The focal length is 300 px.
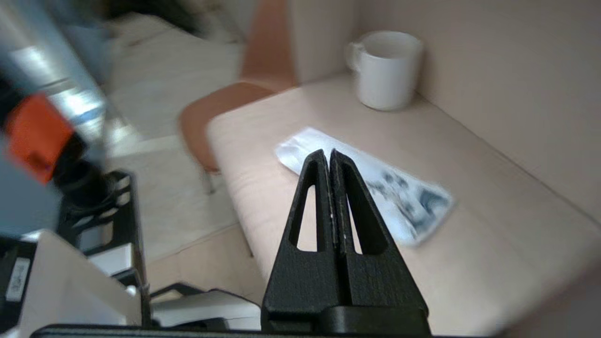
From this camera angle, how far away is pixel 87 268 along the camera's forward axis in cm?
39.0

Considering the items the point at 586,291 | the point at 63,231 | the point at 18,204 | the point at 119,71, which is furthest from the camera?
the point at 119,71

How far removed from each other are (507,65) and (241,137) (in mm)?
383

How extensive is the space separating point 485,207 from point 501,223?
0.084 feet

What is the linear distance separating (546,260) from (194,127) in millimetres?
966

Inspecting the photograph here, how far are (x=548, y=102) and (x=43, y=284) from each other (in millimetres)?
572

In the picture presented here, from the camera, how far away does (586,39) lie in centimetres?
28.9

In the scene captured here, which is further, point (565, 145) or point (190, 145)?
point (190, 145)

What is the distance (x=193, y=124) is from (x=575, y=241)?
39.39 inches

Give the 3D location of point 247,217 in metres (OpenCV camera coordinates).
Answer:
(-0.073, 0.066, 0.406)

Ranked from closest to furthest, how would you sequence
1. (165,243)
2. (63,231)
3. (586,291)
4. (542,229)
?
1. (586,291)
2. (542,229)
3. (63,231)
4. (165,243)

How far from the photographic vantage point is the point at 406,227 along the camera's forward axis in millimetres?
358

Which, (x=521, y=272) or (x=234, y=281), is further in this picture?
(x=234, y=281)

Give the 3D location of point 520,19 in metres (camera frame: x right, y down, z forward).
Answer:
(0.245, -0.168, 0.336)

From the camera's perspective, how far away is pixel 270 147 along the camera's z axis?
18.88 inches

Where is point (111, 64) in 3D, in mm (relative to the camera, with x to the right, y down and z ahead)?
(-1656, -904, 2608)

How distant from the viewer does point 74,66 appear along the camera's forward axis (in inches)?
72.88

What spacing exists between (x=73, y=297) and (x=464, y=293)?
1.443ft

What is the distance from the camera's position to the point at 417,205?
0.38 m

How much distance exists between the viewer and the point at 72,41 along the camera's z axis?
73.33 inches

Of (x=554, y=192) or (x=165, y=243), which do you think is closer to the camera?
(x=554, y=192)

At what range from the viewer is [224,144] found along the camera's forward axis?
1.624 ft

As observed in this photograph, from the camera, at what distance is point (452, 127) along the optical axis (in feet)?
1.53
